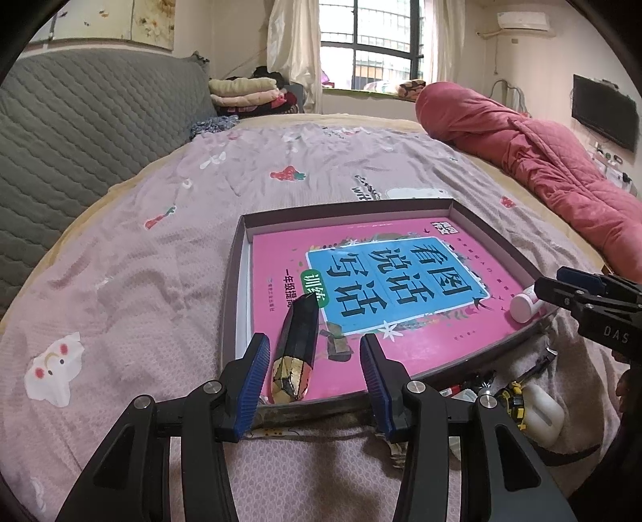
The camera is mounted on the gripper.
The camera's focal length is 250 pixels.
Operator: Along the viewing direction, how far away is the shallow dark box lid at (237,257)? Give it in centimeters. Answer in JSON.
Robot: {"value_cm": 22.9}
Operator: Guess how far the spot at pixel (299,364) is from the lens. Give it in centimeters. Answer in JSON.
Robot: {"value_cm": 14.1}
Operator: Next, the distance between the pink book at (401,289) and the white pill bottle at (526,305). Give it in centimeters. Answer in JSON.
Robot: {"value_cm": 12.4}
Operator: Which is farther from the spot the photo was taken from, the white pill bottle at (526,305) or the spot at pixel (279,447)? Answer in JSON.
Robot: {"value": "white pill bottle at (526,305)"}
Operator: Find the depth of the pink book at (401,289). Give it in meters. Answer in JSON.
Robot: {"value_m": 0.218}
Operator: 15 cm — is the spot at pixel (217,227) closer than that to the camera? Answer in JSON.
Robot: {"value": false}
